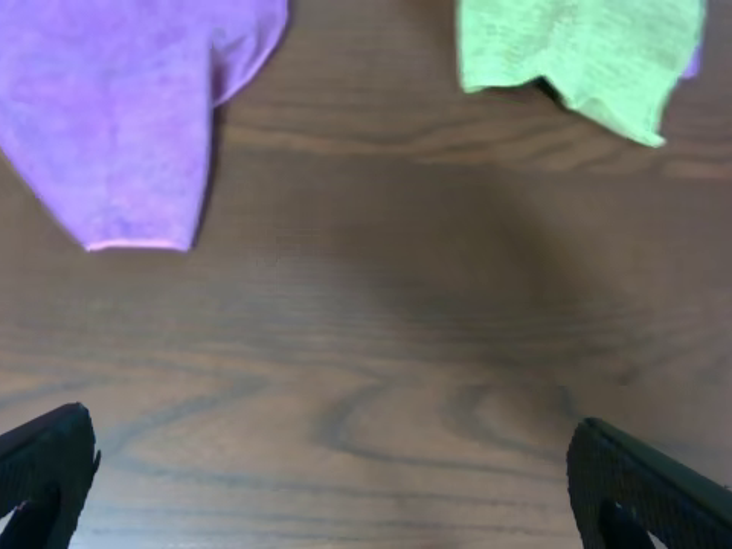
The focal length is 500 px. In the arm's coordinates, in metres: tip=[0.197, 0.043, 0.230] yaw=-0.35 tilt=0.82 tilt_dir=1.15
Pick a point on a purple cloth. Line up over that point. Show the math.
Purple cloth: pixel (92, 78)
Spot straight below the gripper: (303, 469)
Error right in the image ≈ -0.174 m
Error up in the image ≈ 0.284 m
Image right, in the arm's axes = (cos(yaw), sin(yaw)) = (cos(-0.35), sin(-0.35)) = (0.939, -0.343)
Image up, in the arm's axes = (-sin(yaw), cos(yaw)) = (0.343, 0.939)
Move = error right × image right + error up × image up = -0.174 × (0.939, -0.343) + 0.284 × (0.343, 0.939) = (-0.066, 0.326) m
Target = tip + move = (0.197, 0.043) + (-0.066, 0.326) = (0.131, 0.369) m
Distance to move = √((-0.066)² + 0.326²) = 0.333 m
Lined up before moving (within 0.02 m)? 0.333 ≥ 0.02, so no
